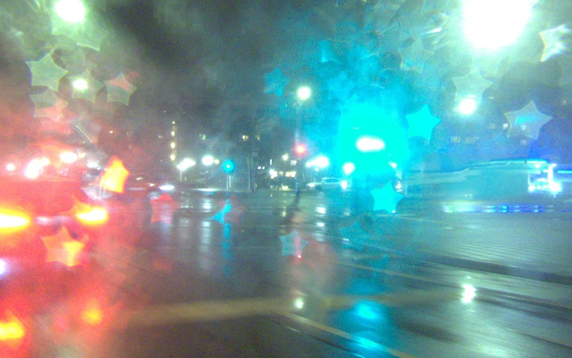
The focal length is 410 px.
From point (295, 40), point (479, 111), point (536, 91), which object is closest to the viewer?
point (295, 40)

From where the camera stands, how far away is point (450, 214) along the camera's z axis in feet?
63.9

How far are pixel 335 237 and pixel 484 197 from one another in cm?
2211

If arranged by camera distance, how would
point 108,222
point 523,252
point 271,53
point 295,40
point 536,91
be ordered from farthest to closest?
point 536,91, point 523,252, point 108,222, point 271,53, point 295,40

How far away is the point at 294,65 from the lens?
2.06 metres

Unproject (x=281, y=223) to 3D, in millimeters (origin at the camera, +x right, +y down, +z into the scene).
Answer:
(-189, 1477, 14184)

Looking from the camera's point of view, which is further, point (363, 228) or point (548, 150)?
point (548, 150)

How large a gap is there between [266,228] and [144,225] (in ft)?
12.4

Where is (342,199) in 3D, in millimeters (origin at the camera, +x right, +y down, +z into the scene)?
(3390, 1245, 25975)

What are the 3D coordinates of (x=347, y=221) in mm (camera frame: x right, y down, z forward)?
(2226, 1504, 15430)

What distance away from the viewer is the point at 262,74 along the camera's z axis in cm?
221

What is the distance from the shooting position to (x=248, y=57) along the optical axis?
2172 mm

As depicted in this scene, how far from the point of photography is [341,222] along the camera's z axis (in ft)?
50.0

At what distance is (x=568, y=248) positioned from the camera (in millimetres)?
8738

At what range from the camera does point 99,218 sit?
6.23 metres

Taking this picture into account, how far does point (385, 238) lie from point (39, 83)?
2045 inches

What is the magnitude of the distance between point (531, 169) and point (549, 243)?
73384 millimetres

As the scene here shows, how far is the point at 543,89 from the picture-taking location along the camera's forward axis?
278ft

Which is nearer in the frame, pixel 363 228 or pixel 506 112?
pixel 363 228

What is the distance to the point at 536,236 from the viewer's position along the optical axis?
10860 millimetres

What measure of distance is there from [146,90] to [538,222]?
47.4 metres

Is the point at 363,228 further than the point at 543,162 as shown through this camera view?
No

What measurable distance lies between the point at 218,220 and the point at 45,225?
8658mm
